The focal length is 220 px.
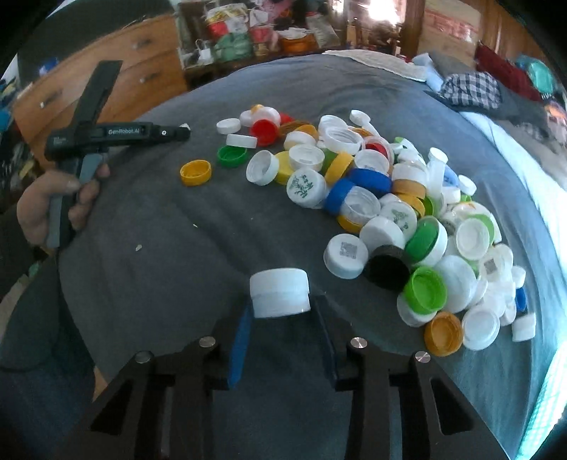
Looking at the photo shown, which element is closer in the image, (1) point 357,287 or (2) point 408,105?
(1) point 357,287

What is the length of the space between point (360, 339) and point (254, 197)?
5.22 inches

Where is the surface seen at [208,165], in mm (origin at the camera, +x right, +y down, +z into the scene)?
(-66, -74, 187)

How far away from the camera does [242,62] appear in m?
0.924

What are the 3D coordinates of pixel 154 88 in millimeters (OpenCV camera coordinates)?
(-563, -707, 669)

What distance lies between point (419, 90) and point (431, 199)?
1.963ft

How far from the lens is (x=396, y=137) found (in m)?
0.236

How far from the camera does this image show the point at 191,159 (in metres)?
0.209

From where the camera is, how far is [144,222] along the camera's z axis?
161 millimetres

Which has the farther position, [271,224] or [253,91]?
[253,91]

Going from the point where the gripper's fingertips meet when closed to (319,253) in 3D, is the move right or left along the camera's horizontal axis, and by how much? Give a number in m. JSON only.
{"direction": "right", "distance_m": 0.026}

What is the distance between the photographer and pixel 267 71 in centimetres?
39.4

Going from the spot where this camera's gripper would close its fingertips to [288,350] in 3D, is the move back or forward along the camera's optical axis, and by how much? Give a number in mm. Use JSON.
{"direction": "back", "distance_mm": 19}

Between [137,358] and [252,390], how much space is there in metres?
0.064

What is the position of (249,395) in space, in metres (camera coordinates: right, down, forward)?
(-0.016, 0.081, 0.096)

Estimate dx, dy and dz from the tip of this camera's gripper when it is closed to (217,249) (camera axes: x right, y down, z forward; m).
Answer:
(-0.043, -0.033, 0.016)

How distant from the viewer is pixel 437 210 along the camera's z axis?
0.479 ft

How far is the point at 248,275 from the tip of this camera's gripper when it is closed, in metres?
0.028

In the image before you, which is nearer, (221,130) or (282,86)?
(221,130)

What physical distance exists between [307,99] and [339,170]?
0.761 feet

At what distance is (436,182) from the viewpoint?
0.138m

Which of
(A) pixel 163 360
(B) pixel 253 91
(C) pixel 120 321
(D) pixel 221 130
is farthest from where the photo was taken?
(B) pixel 253 91

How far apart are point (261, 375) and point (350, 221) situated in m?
0.115

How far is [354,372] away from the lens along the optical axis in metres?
0.065

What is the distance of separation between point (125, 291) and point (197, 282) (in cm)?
6.0

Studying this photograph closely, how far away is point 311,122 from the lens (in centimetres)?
24.9

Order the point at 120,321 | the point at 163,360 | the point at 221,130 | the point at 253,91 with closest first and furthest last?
the point at 163,360, the point at 120,321, the point at 221,130, the point at 253,91
